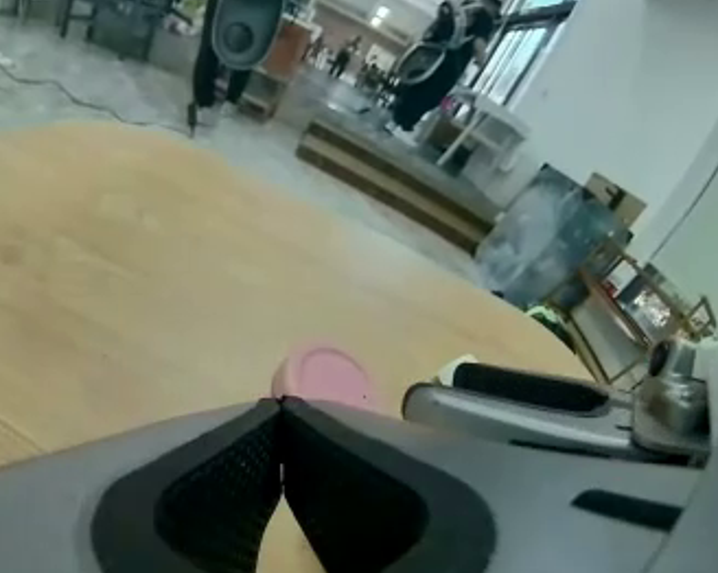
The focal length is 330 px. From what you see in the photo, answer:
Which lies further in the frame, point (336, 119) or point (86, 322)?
point (336, 119)

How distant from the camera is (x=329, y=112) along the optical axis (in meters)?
2.43

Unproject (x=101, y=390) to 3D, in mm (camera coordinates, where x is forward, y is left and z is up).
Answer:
(143, 133, -62)

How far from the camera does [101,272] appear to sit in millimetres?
185

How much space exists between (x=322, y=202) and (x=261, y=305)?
1.48 meters

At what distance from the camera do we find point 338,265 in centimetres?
37.1

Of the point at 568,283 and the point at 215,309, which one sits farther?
the point at 568,283

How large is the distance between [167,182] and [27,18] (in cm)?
343.2

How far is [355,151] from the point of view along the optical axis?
226.6 cm

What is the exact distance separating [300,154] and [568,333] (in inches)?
69.44

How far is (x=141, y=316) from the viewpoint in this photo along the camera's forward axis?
0.613ft

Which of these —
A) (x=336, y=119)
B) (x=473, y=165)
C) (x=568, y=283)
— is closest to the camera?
(x=568, y=283)

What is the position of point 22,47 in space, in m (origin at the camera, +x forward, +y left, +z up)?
(1.023, 1.986, 1.450)

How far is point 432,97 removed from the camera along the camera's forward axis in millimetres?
2676

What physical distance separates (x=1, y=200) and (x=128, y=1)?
116.13 inches

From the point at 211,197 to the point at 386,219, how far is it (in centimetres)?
172.4

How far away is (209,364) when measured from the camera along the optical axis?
0.649 ft

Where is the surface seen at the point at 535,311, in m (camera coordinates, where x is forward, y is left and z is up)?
(1.568, -0.829, -0.131)

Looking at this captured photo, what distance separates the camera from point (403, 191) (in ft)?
7.57

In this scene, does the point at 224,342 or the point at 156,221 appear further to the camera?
the point at 156,221

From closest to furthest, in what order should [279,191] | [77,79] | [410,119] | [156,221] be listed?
[156,221], [279,191], [77,79], [410,119]

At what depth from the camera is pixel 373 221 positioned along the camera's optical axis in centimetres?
183.6

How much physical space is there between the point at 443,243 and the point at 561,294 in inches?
31.30
